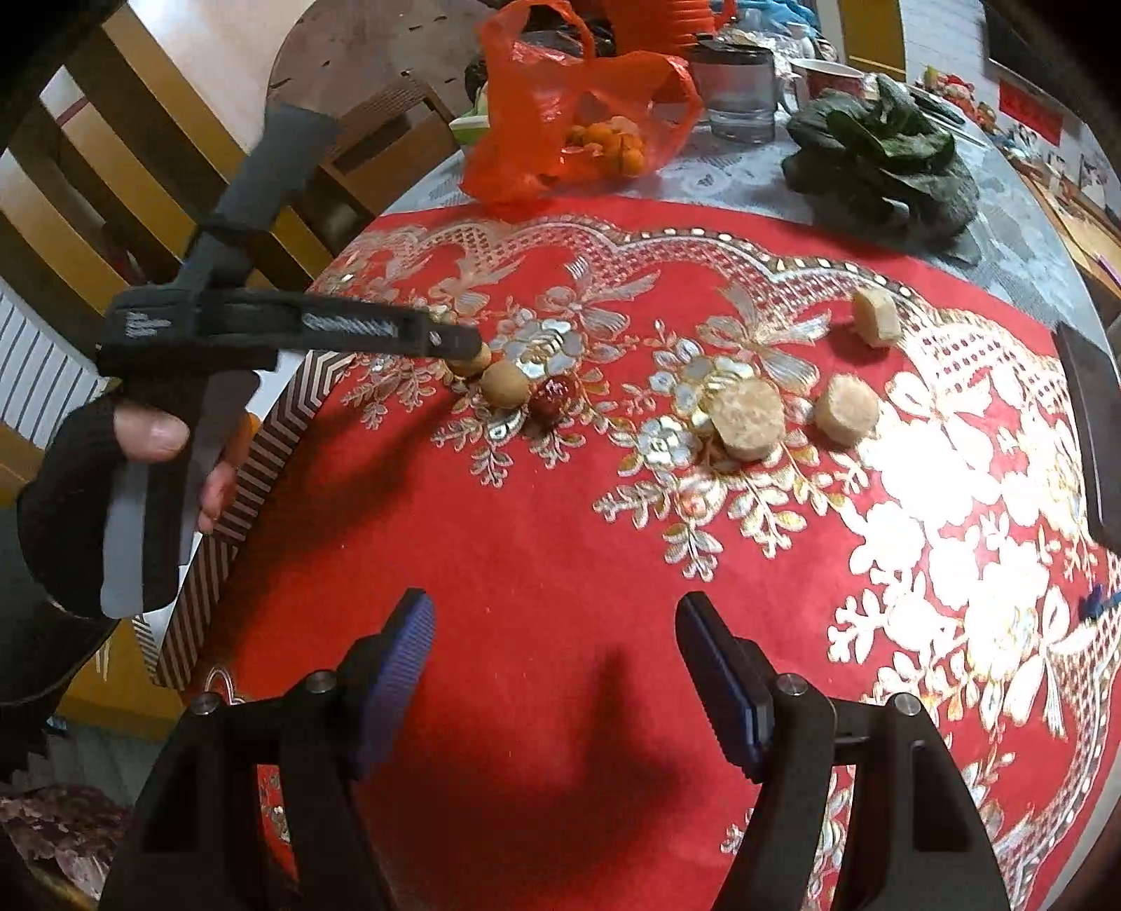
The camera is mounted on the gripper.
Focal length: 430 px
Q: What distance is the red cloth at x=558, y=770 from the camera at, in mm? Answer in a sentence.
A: The distance between the lens and the red cloth at x=558, y=770 is 143 millimetres.
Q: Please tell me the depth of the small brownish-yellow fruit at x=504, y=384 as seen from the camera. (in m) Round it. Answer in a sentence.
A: The distance from the camera to the small brownish-yellow fruit at x=504, y=384 is 0.21 metres.
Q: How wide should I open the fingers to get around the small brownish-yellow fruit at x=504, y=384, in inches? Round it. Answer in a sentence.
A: In reality, the small brownish-yellow fruit at x=504, y=384 is 1 inch wide.
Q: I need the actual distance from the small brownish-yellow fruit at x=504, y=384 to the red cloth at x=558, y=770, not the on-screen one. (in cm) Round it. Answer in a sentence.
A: A string stretched from the small brownish-yellow fruit at x=504, y=384 to the red cloth at x=558, y=770 would measure 18 centimetres.
